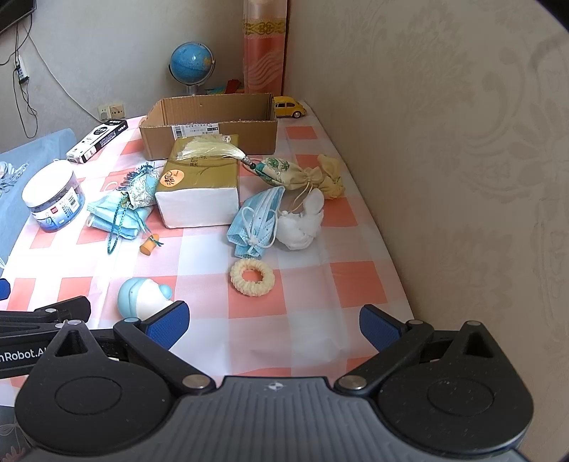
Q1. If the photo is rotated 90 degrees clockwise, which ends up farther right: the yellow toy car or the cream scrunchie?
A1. the yellow toy car

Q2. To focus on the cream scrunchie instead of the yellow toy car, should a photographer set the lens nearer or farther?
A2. nearer

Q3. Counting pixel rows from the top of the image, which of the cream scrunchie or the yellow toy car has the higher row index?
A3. the cream scrunchie

